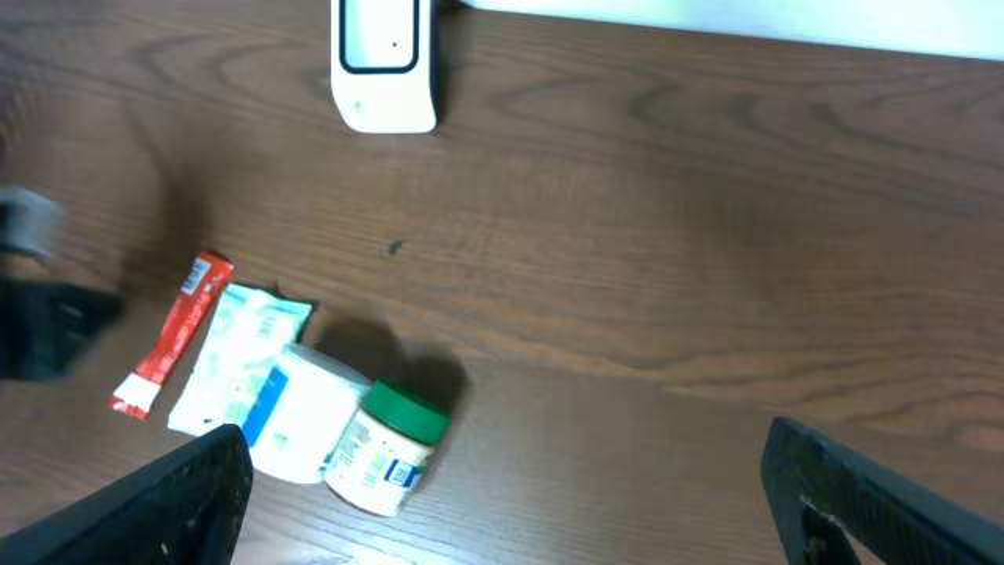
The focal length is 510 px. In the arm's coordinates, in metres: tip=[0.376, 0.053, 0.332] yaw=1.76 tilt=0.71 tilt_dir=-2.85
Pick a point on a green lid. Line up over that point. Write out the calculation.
Green lid: at (410, 415)
Where the gripper would land: (534, 437)
Error right in the image: about -0.090 m
Error up in the image: about 0.015 m
Image right, in the arm's axes = (cos(yaw), sin(yaw)) = (cos(1.76), sin(1.76)) = (-0.188, 0.982)
Image up, in the arm's axes = (-sin(yaw), cos(yaw)) = (-0.982, -0.188)
Move = error right * image right + error up * image up = -0.090 * (-0.188, 0.982) + 0.015 * (-0.982, -0.188) = (0.002, -0.091) m
Goal = tip + move = (0.376, 0.053) + (0.002, -0.091) = (0.378, -0.038) m
Distance to move = sqrt(0.002^2 + (-0.091)^2) = 0.091 m
Already lined up (within 0.02 m)? 0.091 >= 0.02, so no
